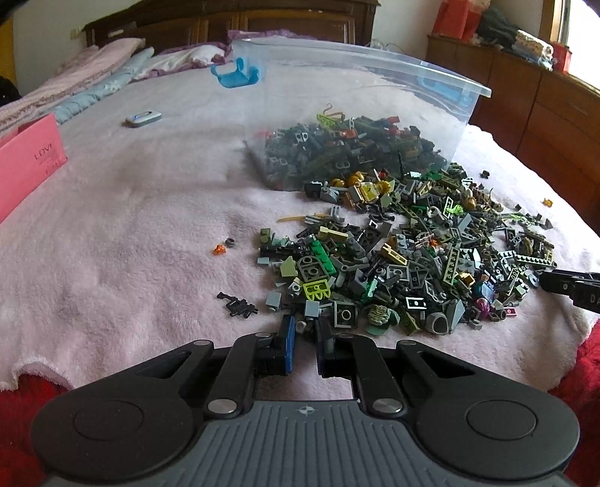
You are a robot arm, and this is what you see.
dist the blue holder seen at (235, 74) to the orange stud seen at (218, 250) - 15.7 centimetres
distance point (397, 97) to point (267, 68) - 12.3 centimetres
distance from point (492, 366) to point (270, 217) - 20.2 centimetres
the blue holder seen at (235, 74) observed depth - 20.4 centimetres
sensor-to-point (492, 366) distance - 14.3 centimetres
